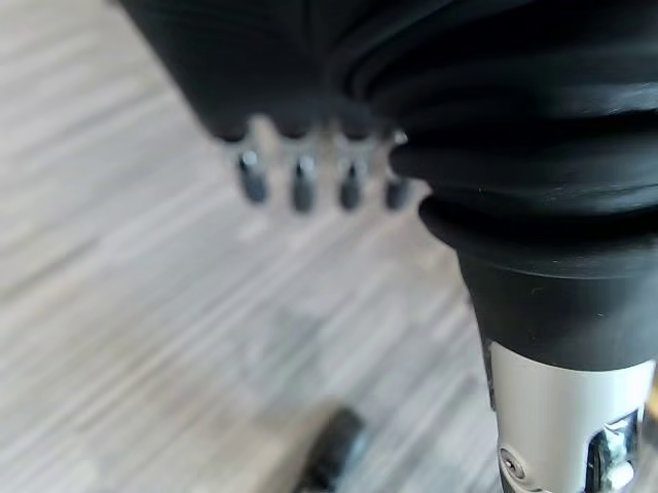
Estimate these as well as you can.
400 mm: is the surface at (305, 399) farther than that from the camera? Yes
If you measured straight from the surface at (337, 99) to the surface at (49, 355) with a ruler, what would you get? The distance is about 707 mm.
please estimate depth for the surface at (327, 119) Close to 70 mm.
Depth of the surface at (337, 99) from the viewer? Roughly 64 mm.
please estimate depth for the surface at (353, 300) Around 633 mm.
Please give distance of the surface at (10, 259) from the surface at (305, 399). They're about 605 mm apart.
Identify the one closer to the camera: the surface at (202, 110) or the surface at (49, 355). The surface at (202, 110) is closer.
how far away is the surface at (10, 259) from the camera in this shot It's roughly 594 mm from the lens.
